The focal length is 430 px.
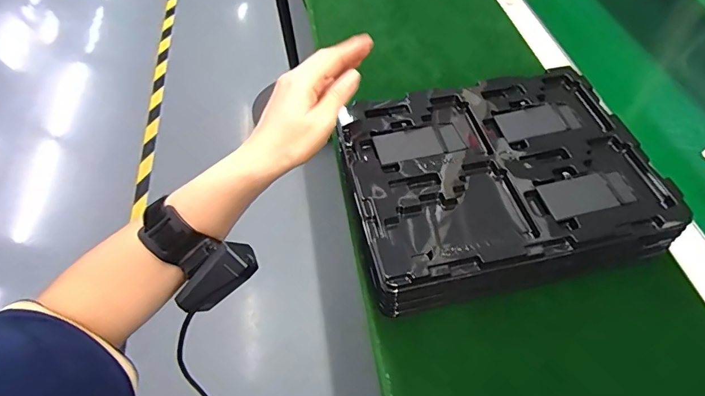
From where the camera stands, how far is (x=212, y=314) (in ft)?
3.378

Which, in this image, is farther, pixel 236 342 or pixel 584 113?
pixel 236 342

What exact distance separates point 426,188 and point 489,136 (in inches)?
3.78

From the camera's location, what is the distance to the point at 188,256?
1.196ft

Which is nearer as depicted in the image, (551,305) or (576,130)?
(551,305)

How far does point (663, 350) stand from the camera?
13.46 inches

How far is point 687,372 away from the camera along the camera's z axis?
1.080 feet

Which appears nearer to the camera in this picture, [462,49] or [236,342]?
[462,49]

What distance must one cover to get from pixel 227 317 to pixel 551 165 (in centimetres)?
86.8

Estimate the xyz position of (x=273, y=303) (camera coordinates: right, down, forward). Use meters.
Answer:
(-0.192, 0.258, 1.067)

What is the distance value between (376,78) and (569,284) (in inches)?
12.99

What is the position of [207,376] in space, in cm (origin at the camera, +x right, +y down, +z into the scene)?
(-33.2, 41.2, 101.0)

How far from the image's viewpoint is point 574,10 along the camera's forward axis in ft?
2.594

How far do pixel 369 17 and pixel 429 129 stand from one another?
31.4cm

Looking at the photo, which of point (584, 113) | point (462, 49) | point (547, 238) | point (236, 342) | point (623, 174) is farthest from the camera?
point (236, 342)

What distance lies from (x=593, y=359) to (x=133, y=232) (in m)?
0.385

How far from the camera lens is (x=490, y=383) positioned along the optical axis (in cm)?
33.4

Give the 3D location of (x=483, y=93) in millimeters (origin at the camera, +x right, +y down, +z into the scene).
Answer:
(140, -111, 461)

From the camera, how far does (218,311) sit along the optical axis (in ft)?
3.400

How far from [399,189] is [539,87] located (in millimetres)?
208

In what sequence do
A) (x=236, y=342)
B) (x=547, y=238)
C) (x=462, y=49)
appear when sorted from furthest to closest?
(x=236, y=342), (x=462, y=49), (x=547, y=238)

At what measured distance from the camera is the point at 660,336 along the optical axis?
0.349 metres

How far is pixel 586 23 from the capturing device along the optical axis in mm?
788
